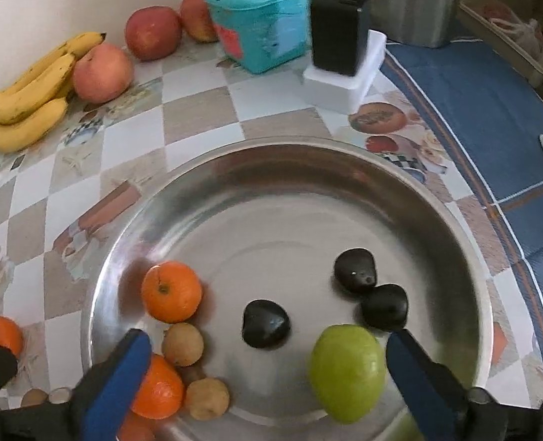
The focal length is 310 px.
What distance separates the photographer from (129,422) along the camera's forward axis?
132 mm

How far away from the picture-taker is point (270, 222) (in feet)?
0.659

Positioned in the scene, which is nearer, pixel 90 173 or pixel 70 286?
pixel 70 286

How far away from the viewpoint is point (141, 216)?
0.182 meters

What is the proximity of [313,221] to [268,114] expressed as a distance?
10.9 cm

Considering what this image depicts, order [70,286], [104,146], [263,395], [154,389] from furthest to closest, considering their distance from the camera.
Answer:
[104,146] → [70,286] → [263,395] → [154,389]

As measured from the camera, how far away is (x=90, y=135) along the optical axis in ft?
0.891

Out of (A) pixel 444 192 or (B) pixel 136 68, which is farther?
(B) pixel 136 68

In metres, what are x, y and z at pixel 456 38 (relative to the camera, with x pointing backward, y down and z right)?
(-0.303, -0.250, 0.245)

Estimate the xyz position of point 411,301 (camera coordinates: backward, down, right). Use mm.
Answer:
(-166, 47, 84)

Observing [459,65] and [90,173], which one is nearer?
[90,173]

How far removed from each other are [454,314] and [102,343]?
20.6 cm

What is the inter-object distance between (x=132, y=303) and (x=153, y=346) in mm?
30

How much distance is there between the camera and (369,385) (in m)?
0.122

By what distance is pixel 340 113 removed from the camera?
0.244 metres

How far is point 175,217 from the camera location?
196 millimetres

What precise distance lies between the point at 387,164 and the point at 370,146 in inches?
2.06

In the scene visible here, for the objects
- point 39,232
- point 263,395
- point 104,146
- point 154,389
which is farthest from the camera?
point 104,146

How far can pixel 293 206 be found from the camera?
7.99 inches

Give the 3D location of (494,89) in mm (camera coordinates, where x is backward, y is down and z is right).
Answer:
(-251, -151, 245)

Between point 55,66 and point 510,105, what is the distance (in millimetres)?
508

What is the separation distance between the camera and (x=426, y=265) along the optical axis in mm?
166

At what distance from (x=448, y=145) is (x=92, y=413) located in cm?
27.4
